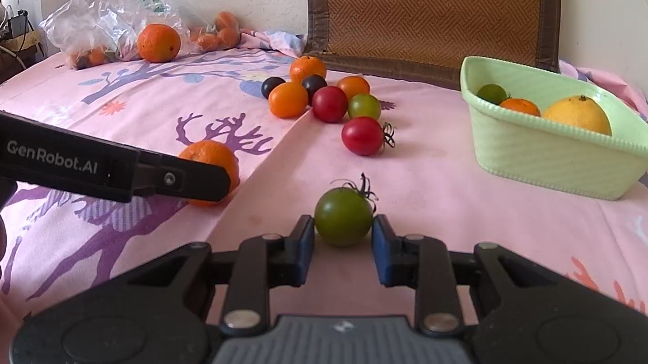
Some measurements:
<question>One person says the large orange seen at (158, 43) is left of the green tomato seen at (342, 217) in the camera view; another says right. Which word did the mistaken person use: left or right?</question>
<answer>Right</answer>
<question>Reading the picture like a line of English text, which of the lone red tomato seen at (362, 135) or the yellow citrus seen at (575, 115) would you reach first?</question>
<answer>The lone red tomato</answer>
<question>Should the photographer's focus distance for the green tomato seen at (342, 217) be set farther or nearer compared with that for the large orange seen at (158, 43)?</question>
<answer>Nearer</answer>
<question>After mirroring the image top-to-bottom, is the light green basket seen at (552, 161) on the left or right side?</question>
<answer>Right</answer>
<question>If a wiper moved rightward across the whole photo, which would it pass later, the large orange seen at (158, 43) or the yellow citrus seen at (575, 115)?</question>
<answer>The yellow citrus</answer>
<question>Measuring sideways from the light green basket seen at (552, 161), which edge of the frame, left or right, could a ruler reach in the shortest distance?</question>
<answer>Right</answer>
